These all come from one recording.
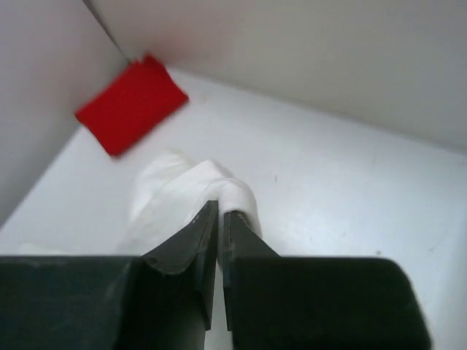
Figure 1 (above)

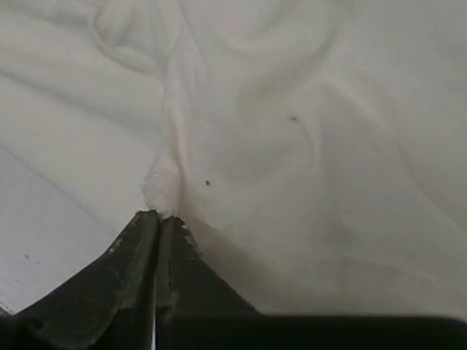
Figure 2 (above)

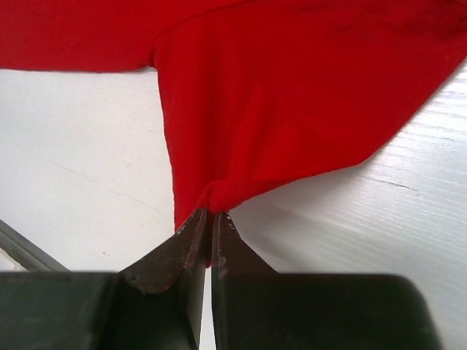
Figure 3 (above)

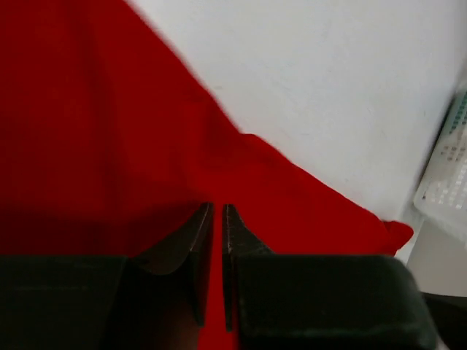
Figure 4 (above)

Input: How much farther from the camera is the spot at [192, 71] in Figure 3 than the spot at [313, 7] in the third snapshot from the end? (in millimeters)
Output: 52 millimeters
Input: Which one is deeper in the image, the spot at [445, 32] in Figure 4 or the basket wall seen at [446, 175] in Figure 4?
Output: the basket wall seen at [446, 175] in Figure 4
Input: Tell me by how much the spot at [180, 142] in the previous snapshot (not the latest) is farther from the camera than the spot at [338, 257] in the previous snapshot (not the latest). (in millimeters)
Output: about 43 millimeters
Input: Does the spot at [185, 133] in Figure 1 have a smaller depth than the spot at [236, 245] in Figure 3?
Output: no
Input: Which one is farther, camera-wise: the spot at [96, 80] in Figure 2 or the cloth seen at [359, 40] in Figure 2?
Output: the spot at [96, 80] in Figure 2
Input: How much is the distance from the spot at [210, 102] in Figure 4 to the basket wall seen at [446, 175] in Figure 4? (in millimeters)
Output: about 556 millimeters
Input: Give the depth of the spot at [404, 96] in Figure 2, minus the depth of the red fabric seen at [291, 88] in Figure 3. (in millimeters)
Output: -34 millimeters
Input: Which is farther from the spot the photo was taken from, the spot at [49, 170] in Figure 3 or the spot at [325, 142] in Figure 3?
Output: the spot at [49, 170] in Figure 3
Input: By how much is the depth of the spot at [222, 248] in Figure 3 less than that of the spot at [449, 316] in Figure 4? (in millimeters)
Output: 251 millimeters
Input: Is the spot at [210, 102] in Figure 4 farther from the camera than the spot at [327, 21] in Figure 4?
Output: no
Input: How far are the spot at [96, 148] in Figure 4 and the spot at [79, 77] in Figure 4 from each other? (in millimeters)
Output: about 28 millimeters
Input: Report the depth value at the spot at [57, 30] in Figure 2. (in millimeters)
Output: about 202 millimeters
